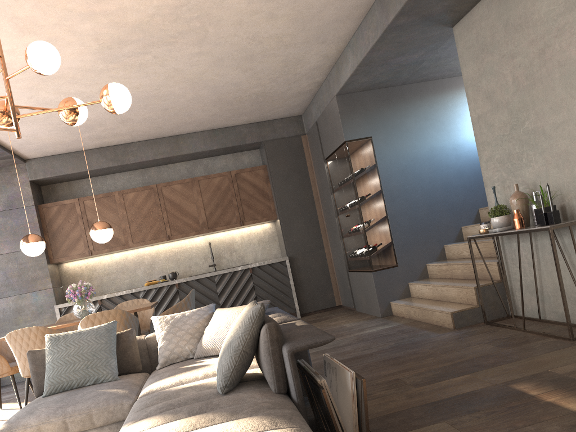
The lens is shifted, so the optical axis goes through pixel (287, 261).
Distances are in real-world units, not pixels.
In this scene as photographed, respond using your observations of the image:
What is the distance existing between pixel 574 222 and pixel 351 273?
3.60 m

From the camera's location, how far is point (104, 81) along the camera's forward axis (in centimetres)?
495

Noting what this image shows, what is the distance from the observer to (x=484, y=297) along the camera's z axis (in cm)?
466

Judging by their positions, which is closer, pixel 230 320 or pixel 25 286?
pixel 230 320

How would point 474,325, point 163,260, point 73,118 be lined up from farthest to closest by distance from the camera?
point 163,260 > point 474,325 > point 73,118

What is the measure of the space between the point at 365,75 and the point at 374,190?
52.8 inches

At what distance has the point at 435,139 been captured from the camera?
622 cm

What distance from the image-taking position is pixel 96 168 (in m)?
7.18

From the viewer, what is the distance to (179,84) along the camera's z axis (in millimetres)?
5442

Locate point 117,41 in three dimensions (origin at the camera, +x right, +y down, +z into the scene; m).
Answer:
(-1.44, -1.86, 4.20)

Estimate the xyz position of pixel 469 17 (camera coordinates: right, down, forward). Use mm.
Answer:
(1598, -2147, 4375)

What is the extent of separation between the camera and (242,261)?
7989 millimetres

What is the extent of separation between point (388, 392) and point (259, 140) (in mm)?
5265

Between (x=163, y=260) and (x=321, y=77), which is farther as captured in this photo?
(x=163, y=260)

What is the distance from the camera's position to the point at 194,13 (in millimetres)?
4008

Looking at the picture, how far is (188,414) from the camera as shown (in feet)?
7.50

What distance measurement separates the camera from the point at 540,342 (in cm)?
360

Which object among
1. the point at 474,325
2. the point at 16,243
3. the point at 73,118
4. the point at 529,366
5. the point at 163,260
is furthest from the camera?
the point at 163,260

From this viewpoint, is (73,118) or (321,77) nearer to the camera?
(73,118)

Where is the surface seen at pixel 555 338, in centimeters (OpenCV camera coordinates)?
(194, 56, 361)

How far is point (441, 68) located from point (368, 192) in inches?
65.4

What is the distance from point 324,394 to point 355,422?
0.93ft

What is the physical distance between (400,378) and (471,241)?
296cm
